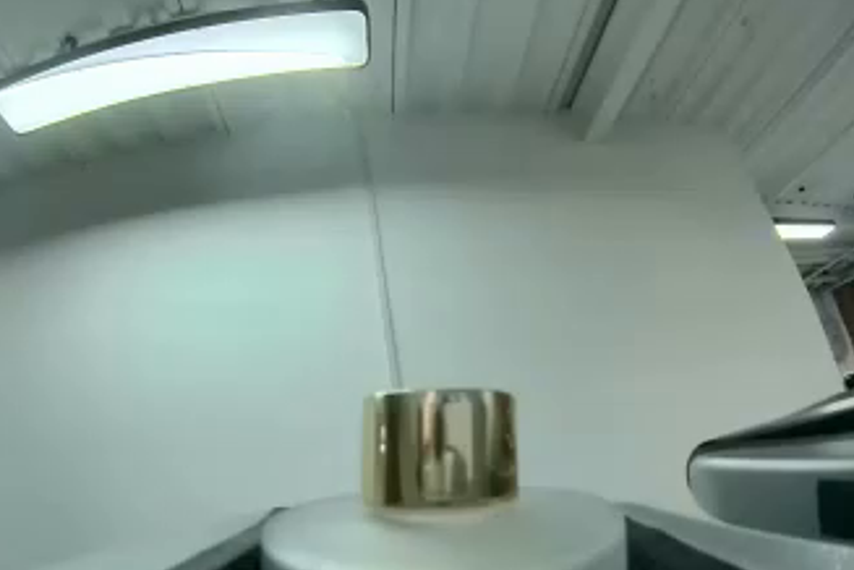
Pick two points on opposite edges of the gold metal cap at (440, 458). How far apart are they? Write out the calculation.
Physical span ≈ 2.8 cm
Endpoints: (440, 390), (440, 508)
Apparent span = 508 - 390 = 118 px
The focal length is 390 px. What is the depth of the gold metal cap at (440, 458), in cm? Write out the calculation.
Depth = focal length × physical span / apparent span = 390 × 2.8 / 118 = 9.3 cm
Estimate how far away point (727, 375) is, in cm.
130.4
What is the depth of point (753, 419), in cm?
124.7
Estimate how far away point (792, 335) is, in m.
1.437
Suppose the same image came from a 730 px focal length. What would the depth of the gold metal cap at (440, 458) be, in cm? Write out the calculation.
Depth = focal length × physical span / apparent span = 730 × 2.8 / 118 = 17.3 cm
